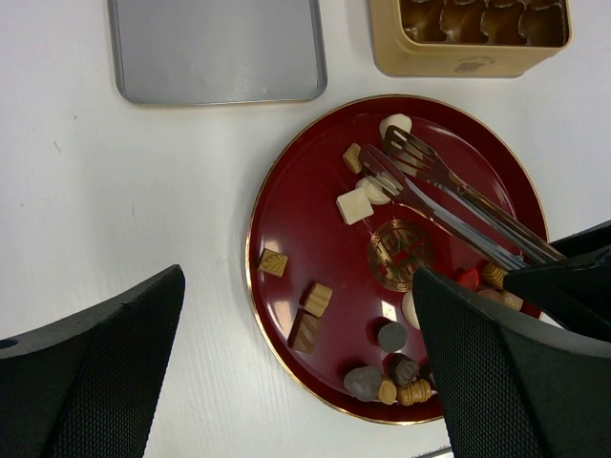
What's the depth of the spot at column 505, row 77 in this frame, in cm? 40.1 centimeters.
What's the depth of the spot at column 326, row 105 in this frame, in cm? 36.0 centimeters.
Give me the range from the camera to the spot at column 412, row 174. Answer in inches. 12.6 inches.
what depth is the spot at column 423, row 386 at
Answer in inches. 13.6 inches.
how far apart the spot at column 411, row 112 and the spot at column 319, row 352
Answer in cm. 24.5 centimeters.
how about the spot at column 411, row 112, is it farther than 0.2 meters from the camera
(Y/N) Y.
